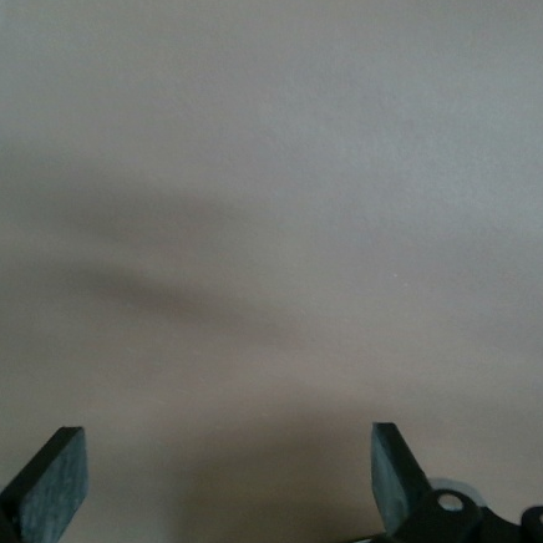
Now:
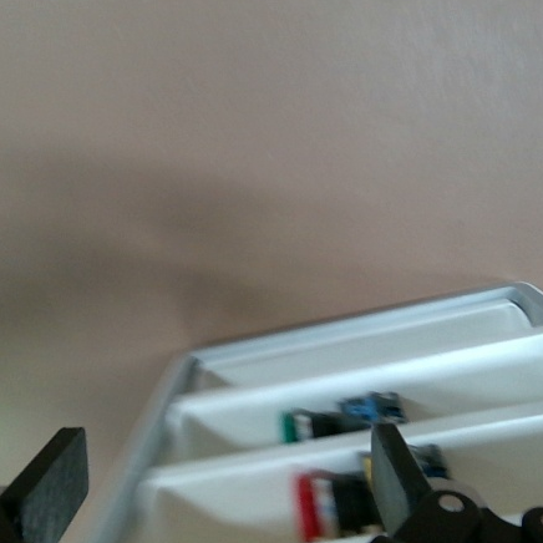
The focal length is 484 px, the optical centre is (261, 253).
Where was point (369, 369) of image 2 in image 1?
out of view
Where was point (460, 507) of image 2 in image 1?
on the gripper
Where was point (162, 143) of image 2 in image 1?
[164, 402]
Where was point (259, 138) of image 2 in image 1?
[255, 402]
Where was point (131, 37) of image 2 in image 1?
[143, 314]
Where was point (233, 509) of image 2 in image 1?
out of view
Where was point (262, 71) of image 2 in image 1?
[261, 348]
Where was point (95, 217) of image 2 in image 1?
[92, 463]
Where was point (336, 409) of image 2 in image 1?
out of view
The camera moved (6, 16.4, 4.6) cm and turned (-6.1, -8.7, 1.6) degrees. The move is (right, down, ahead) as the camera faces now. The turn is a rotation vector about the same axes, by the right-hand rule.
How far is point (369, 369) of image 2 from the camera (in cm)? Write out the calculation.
Match in image 1: out of view, so can't triangulate
Depth: about 30.9 cm
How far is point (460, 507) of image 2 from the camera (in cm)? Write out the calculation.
Match in image 1: it moves with the camera, so can't triangulate
Depth: about 10.1 cm
